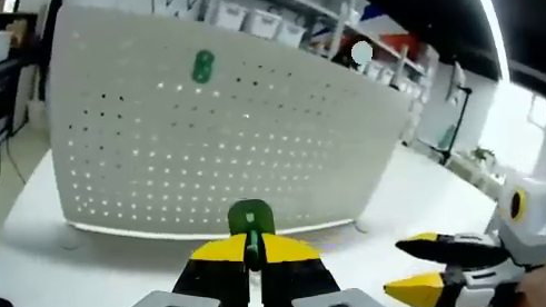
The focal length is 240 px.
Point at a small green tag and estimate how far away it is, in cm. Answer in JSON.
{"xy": [204, 58], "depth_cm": 29.9}
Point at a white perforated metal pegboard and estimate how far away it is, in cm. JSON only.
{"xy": [159, 149], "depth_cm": 32.5}
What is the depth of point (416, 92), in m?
3.46
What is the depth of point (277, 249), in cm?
8.6
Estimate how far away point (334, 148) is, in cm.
44.2
